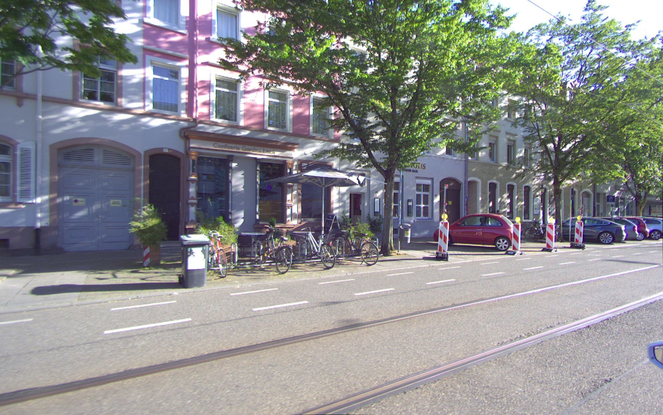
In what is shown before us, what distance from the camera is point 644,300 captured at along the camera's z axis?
5.88 meters

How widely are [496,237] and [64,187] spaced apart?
53.8 feet

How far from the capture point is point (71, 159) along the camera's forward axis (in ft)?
37.6

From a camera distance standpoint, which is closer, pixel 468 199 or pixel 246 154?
pixel 246 154

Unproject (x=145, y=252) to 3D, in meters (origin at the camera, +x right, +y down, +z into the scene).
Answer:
(-5.05, 1.09, 9.11)

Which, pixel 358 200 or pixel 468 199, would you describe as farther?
pixel 468 199

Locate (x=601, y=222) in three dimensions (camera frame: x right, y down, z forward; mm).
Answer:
(15355, 687, 19560)

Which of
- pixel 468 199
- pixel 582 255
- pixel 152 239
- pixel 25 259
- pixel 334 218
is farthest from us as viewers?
pixel 468 199

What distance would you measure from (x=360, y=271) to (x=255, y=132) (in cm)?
831

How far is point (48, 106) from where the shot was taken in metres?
10.9

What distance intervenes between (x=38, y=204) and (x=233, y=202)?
6174 mm

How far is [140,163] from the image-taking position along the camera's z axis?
484 inches

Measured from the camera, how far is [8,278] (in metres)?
7.70

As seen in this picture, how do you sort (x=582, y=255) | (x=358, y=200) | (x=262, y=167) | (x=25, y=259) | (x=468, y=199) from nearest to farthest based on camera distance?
1. (x=25, y=259)
2. (x=582, y=255)
3. (x=262, y=167)
4. (x=358, y=200)
5. (x=468, y=199)

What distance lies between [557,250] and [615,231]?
26.7 feet

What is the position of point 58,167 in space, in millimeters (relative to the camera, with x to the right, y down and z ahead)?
(-9118, -1355, 11237)

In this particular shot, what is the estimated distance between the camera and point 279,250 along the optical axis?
9.15m

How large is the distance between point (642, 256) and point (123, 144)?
18586 millimetres

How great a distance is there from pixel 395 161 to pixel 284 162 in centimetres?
529

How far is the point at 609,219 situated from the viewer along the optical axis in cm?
1956

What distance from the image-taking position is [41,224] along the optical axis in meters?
10.8

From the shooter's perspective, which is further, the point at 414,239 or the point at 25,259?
the point at 414,239

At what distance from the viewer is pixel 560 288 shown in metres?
6.87
